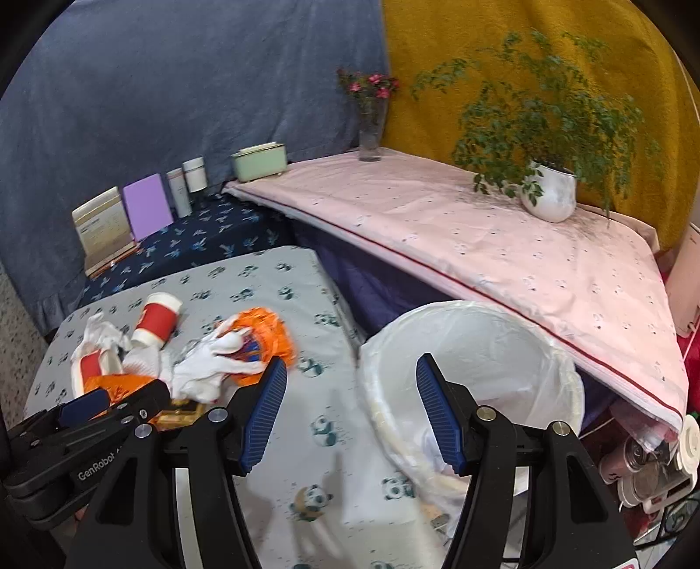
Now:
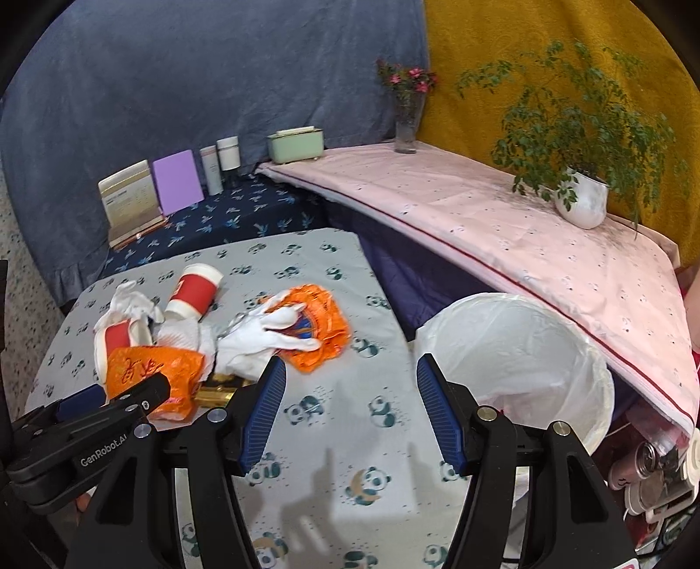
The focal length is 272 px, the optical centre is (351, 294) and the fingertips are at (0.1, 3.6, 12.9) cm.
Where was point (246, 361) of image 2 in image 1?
[197, 386]
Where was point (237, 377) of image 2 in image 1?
[191, 400]
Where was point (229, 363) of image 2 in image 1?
[182, 388]
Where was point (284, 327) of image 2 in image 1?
[231, 352]
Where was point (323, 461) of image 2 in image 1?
[269, 479]
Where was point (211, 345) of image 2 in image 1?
[169, 372]
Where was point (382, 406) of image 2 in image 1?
[324, 425]
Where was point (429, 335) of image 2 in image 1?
[372, 351]
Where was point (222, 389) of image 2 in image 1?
[179, 412]
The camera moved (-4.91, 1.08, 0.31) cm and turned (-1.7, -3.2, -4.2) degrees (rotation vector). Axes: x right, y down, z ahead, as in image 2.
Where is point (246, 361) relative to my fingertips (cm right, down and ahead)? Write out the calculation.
In image 1: (197, 386)
Lens distortion: too large to triangulate
Depth by eye ≈ 23.8 cm
Right of the camera ≈ -10.0 cm
Down from the camera ≈ 6.3 cm
Offset = (right, down, depth) − fingertips = (-10.0, 6.3, 23.8) − (0.1, 3.6, 12.9) = (-10.1, 2.7, 10.9) cm
Would closing now pinch that exact spot? no
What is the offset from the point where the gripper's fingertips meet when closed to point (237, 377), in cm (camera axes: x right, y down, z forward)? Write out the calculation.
In image 1: (191, 400)
Lens distortion: too large to triangulate
Depth by eye ≈ 24.9 cm
Right of the camera ≈ -11.6 cm
Down from the camera ≈ 8.3 cm
Offset = (right, down, depth) − fingertips = (-11.6, 8.3, 24.9) − (0.1, 3.6, 12.9) = (-11.7, 4.7, 12.0) cm
Would closing now pinch that exact spot? no
